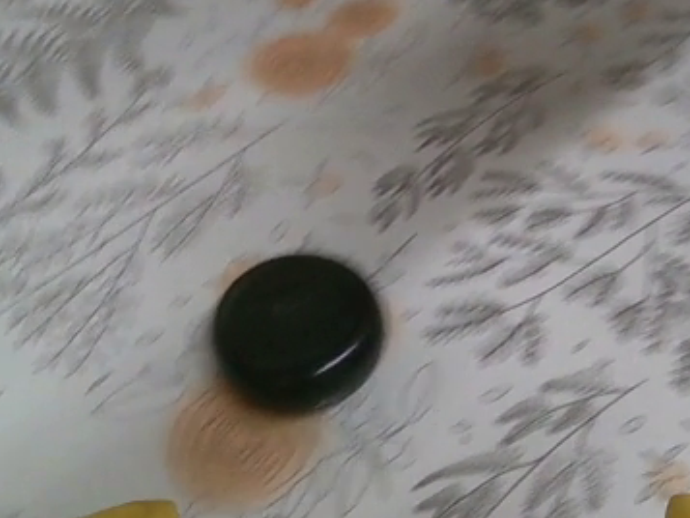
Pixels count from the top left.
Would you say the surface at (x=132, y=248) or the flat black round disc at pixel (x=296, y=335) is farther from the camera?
surface at (x=132, y=248)

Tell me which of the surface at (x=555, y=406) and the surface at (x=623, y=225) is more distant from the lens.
surface at (x=623, y=225)

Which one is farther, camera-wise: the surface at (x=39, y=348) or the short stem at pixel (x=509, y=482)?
surface at (x=39, y=348)

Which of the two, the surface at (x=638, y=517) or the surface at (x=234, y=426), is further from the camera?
surface at (x=234, y=426)

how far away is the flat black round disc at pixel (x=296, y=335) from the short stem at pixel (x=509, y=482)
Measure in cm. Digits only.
6.7

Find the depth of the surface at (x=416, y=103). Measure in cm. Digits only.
29.3

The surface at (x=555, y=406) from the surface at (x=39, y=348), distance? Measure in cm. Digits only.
15.4

